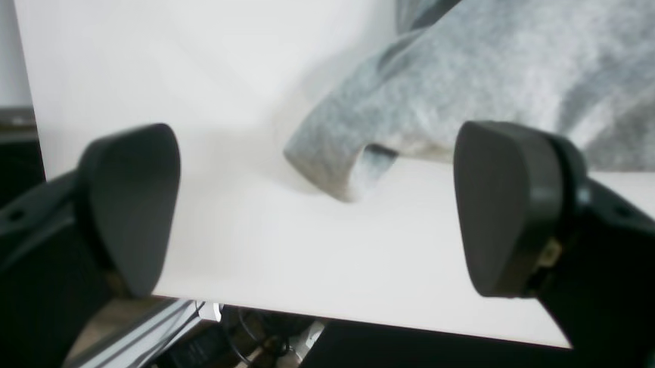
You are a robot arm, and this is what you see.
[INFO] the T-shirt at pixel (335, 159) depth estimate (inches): 7.0
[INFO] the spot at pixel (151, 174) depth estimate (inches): 3.8
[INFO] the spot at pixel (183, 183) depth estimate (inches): 10.4
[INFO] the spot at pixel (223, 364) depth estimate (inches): 28.0
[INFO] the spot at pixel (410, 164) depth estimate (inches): 8.4
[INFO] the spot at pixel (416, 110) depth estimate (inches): 6.2
